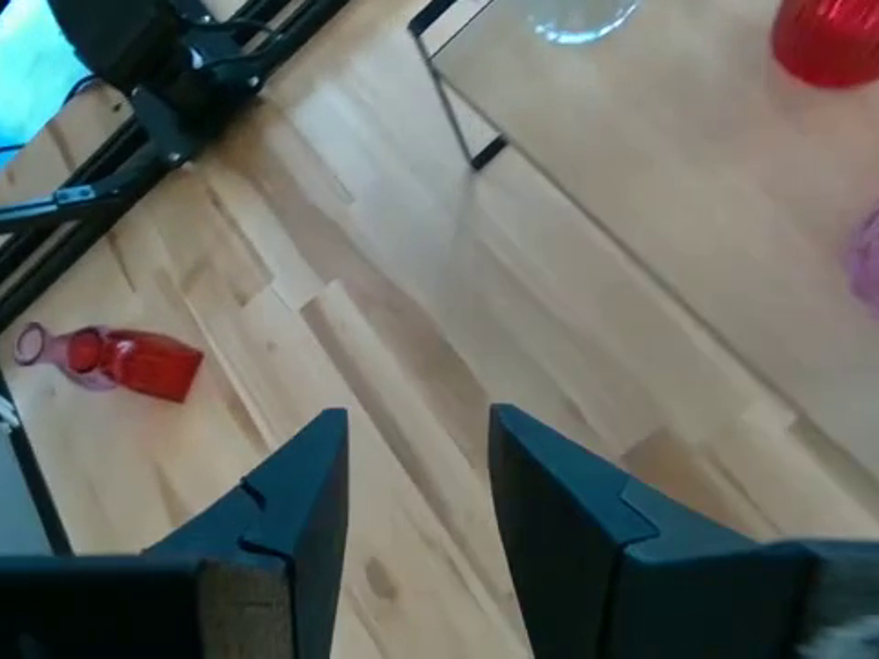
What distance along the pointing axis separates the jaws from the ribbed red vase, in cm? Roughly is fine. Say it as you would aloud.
eighteen centimetres
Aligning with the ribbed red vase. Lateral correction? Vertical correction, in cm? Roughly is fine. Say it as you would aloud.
nineteen centimetres to the right and eight centimetres up
